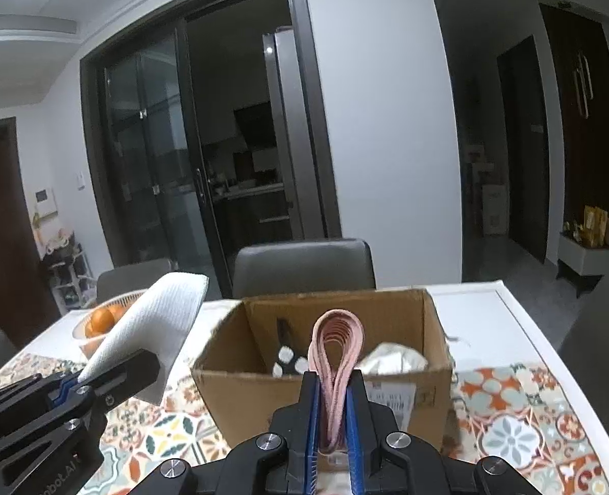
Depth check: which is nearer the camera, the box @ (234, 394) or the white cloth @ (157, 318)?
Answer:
The white cloth.
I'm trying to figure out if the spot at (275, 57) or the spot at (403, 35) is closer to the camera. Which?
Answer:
The spot at (403, 35).
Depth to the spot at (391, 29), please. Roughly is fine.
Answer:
1144 millimeters.
